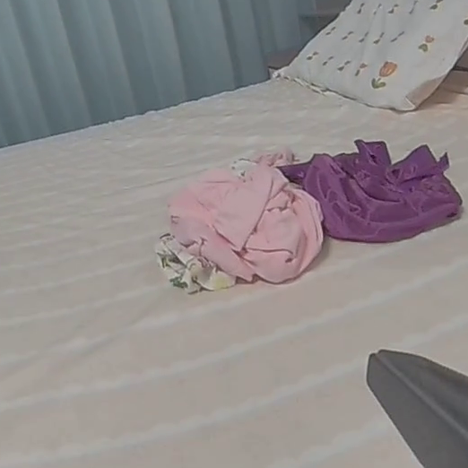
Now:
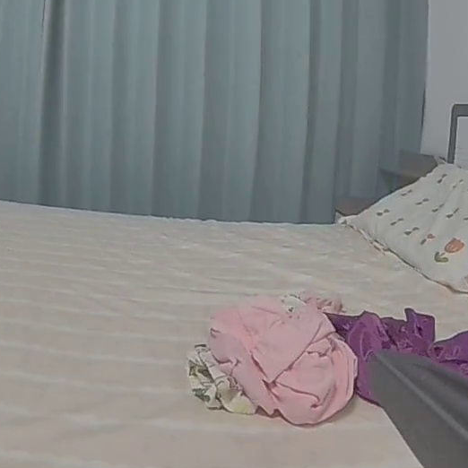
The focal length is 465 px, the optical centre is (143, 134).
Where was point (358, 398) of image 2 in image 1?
[330, 240]
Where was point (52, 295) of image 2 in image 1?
[13, 235]
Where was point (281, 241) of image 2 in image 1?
[222, 111]
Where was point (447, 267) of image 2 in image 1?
[387, 91]
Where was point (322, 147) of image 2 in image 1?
[238, 10]
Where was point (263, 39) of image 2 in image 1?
out of view
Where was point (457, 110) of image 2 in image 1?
out of view
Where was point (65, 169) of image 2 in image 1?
out of view
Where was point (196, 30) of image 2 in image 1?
out of view
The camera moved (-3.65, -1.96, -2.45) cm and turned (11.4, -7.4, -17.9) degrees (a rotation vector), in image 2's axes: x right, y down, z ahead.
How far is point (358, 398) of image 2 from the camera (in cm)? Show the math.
Same point in image 1: (330, 240)
Lens distortion: too large to triangulate
Depth ≈ 54.8 cm
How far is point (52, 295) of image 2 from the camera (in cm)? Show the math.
Same point in image 1: (13, 235)
Lens distortion: too large to triangulate
Depth ≈ 87.3 cm
